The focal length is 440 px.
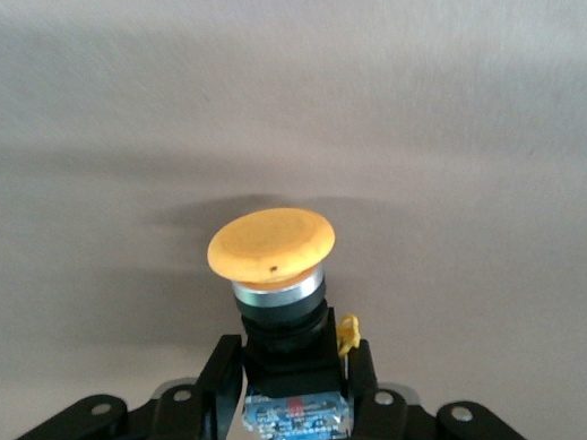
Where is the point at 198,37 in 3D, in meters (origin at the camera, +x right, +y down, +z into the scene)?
(-0.032, -0.061, 0.147)

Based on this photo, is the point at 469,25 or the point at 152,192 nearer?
the point at 469,25

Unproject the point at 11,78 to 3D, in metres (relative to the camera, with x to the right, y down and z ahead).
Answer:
(-0.094, -0.048, 0.152)

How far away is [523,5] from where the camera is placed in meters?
0.14

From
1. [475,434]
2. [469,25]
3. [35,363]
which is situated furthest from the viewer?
[35,363]

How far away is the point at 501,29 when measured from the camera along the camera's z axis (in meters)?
0.15

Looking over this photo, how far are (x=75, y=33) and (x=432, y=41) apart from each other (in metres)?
0.12

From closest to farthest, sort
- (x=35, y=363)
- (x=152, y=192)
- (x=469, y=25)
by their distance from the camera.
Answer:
(x=469, y=25)
(x=152, y=192)
(x=35, y=363)

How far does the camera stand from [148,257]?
0.18 metres

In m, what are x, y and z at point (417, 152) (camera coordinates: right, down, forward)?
(0.047, -0.026, 0.162)

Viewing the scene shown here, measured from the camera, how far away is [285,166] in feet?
0.54

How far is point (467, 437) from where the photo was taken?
0.323 ft

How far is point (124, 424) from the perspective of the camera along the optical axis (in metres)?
0.11

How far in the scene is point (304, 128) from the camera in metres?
0.16

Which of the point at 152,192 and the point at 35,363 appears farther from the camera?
the point at 35,363

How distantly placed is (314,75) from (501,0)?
0.07 meters

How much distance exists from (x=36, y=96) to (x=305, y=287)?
113 mm

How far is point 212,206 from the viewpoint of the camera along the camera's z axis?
0.17 meters

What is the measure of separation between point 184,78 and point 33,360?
0.14m

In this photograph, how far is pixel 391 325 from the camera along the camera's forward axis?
0.620 ft

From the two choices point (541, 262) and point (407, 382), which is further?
point (407, 382)

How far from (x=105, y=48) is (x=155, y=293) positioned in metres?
0.09

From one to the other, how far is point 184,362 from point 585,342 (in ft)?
0.60
